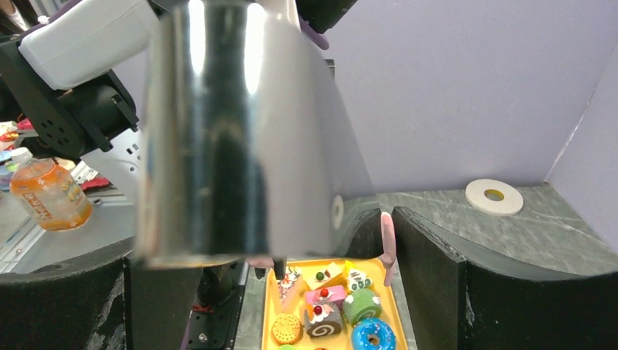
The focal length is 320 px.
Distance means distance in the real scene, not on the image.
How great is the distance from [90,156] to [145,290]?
36.1cm

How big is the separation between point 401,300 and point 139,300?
53.3 centimetres

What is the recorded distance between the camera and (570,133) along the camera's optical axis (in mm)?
715

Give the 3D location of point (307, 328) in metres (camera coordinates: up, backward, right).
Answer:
(-0.242, -0.493, -0.012)

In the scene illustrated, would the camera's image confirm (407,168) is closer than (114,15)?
No

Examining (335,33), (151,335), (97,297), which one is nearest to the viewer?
(97,297)

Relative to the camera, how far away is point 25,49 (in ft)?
1.004

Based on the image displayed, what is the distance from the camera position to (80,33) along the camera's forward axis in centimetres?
28.3

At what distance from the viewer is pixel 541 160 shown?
76.0cm

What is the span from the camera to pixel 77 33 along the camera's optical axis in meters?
0.284

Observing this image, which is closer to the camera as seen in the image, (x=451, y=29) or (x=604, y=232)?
(x=451, y=29)

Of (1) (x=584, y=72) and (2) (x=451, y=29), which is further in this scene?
(1) (x=584, y=72)

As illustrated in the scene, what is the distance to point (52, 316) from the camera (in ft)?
0.200

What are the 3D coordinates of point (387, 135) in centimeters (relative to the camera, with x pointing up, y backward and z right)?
(8.4, -71.3, 16.3)

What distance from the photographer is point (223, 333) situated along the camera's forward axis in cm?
51.0

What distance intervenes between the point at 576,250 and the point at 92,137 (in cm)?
82.4

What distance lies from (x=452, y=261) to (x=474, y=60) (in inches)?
25.38

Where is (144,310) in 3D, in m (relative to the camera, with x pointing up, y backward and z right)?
(-0.040, -0.091, -0.050)

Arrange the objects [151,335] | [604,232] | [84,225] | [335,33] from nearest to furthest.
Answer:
[151,335] < [335,33] < [604,232] < [84,225]

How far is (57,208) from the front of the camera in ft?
2.249

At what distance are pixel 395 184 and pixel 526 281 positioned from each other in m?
0.753

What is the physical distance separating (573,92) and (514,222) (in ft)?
0.975

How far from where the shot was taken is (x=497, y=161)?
760 mm
